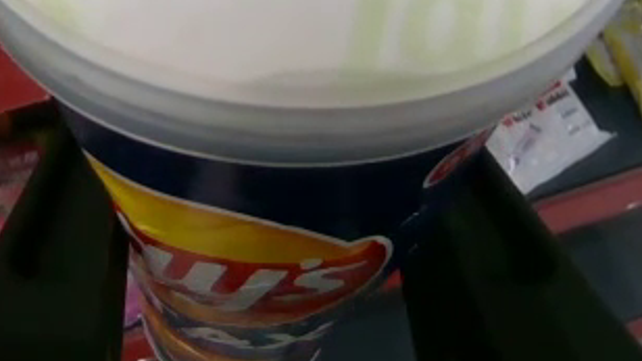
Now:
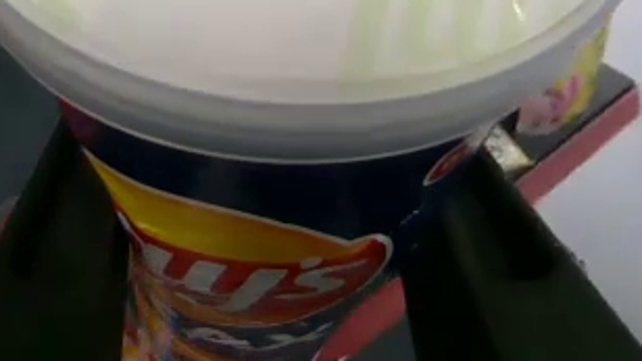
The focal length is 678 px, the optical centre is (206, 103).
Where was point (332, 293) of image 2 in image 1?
on the gripper
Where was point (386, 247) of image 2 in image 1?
on the gripper
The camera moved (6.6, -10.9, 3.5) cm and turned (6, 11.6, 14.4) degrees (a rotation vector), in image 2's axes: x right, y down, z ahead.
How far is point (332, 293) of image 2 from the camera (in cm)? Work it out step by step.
In image 1: it moves with the camera, so can't triangulate
Depth ≈ 8.7 cm
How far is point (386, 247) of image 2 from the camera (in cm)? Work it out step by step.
In image 1: it moves with the camera, so can't triangulate
Depth ≈ 7.8 cm
